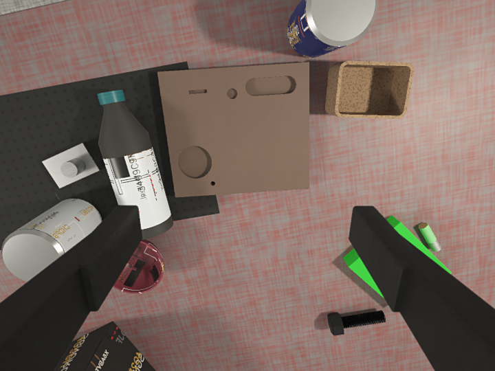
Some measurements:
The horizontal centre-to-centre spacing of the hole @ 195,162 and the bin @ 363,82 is 245 millimeters.
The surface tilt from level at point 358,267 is 0 deg.
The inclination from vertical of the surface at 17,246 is 90 deg.
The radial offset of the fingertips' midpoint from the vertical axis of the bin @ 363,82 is 167 millimeters.
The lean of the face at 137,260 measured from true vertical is 90 deg.
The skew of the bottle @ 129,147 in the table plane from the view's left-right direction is 80 deg.
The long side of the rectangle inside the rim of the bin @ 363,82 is 82 millimeters.
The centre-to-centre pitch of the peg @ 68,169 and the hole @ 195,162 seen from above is 163 millimeters.
